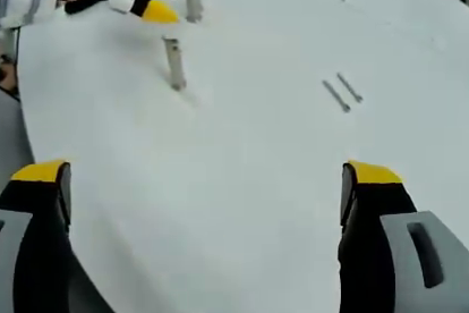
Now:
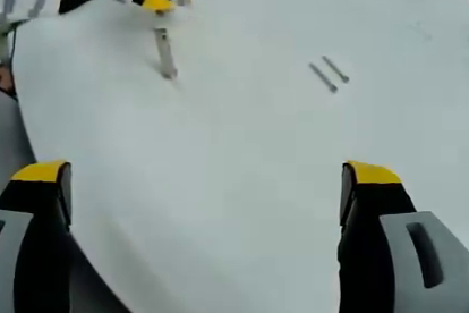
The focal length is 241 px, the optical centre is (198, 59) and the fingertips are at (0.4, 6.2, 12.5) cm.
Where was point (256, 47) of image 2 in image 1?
[269, 60]
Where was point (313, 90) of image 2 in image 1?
[325, 108]
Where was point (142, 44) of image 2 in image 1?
[151, 53]
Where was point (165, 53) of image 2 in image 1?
[176, 64]
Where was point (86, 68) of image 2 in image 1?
[91, 74]
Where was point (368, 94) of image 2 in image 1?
[380, 111]
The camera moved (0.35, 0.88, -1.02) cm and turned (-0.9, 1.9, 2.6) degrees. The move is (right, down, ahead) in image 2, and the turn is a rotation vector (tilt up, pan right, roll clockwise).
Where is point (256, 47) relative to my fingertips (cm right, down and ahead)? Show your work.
In image 1: (269, 60)
Lens distortion: small
Corrected for the turn = (269, 60) rotated by (0.9, -1.9, -2.6) degrees = (260, 53)
Disparity in y = 53 − 47 = 6 px, too small to triangulate
Depth ≈ 31.8 cm
Right of the camera ≈ 7.8 cm
Down from the camera ≈ -1.7 cm
From the fingertips = (right, down, depth) − fingertips = (7.8, -1.7, 31.8) − (0.4, 6.2, 12.5) = (7.4, -7.9, 19.3) cm
Is that point where the fingertips would close? no
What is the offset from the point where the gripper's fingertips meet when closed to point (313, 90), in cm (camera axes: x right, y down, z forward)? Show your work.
In image 1: (325, 108)
Lens distortion: too large to triangulate
Depth ≈ 25.0 cm
Right of the camera ≈ 13.0 cm
Down from the camera ≈ 3.5 cm
From the fingertips = (right, down, depth) − fingertips = (13.0, 3.5, 25.0) − (0.4, 6.2, 12.5) = (12.6, -2.7, 12.5) cm
Is that point where the fingertips would close? no
